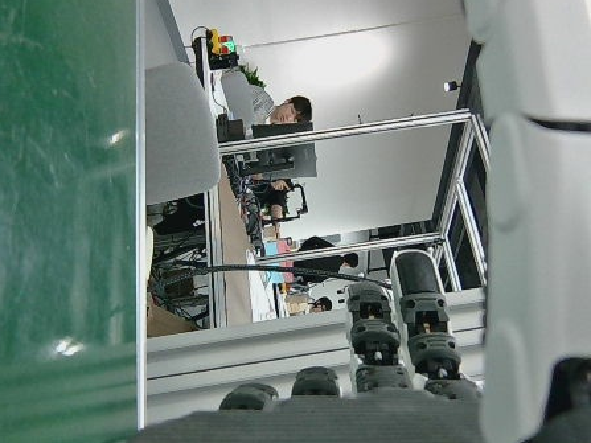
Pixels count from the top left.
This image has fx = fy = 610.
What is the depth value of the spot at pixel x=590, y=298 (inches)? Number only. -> 2.6
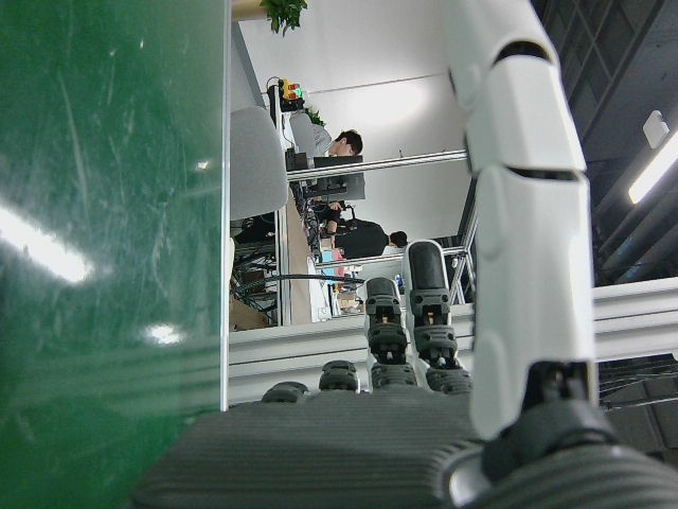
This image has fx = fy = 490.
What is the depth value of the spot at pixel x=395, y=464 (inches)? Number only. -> 3.1
